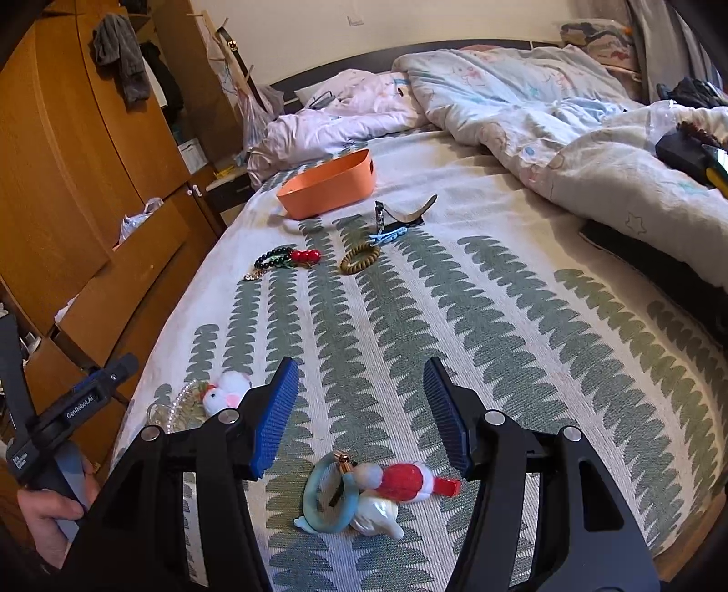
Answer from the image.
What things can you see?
I can see a bed with rumpled bedding, an orange basket, beaded and coiled accessories, a light blue ring, small plush items, a wooden wardrobe and hanging clothes.

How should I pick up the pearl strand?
Gently, without pulling on it.

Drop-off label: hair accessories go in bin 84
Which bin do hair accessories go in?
Hair accessories go in bin 84.

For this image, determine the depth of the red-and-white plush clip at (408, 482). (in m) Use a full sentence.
The scene depth at the red-and-white plush clip at (408, 482) is 0.13 m.

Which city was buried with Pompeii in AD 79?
Herculaneum was also buried when Vesuvius erupted in AD 79.

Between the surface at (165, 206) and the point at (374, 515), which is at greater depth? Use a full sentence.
Out of the surface at (165, 206) and the point at (374, 515), the one further from the camera is the surface at (165, 206).

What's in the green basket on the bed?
The basket on the bed is orange, not green, and its contents can't be seen from here.

